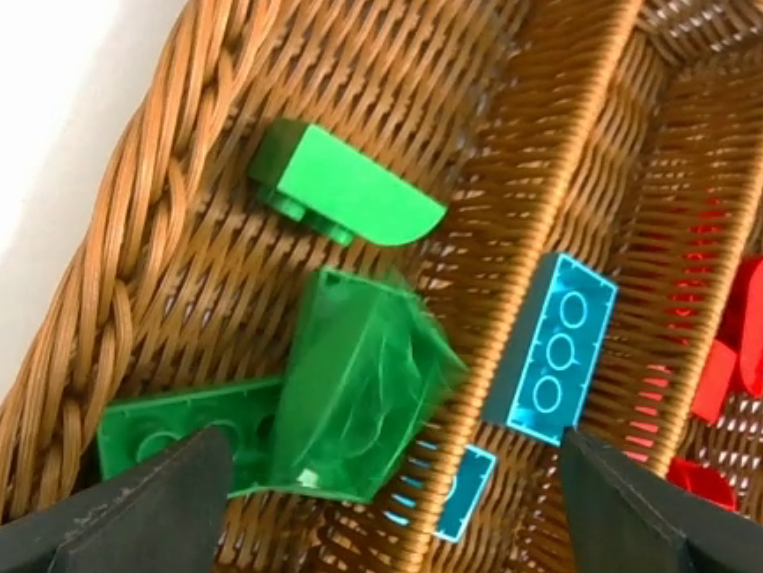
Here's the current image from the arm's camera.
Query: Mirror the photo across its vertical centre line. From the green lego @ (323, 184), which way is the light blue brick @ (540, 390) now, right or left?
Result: left
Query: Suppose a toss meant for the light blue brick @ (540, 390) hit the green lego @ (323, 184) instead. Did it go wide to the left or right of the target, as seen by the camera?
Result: left
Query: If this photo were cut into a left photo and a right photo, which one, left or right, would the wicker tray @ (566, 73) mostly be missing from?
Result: left
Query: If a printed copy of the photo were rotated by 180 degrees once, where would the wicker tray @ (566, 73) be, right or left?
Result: left
